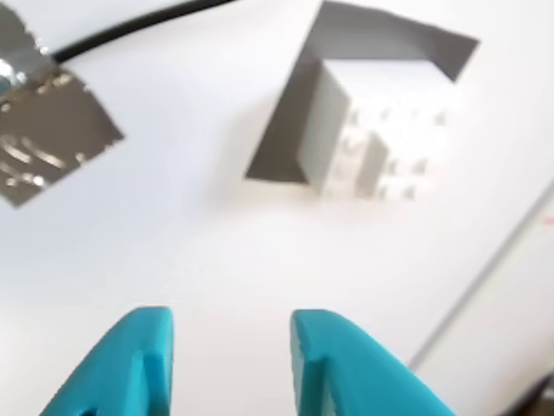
[request] Depth estimate for pixel (402,383), please. Answer in centimetres.
[reply] Somewhere near 10.3 centimetres.
[request] Can you tell how much farther the camera is from pixel (271,205) than from pixel (65,97)? Answer in centimetres.
[reply] About 4.7 centimetres further away.
[request] Give me the difference in range between pixel (488,196) and pixel (60,91), the first being farther. Answer in centimetres.
[reply] Depth difference is 8.1 centimetres.
[request] Along the viewing direction, how far away is pixel (76,294)? Answer in centimetres.
[reply] 18.8 centimetres from the camera.
[request] What distance separates pixel (436,6) from the camera? Answer in centimetres.
[reply] Somewhere near 17.0 centimetres.
[request] how far pixel (65,97) from pixel (402,383)
Answer in centimetres.
[reply] ~9.6 centimetres
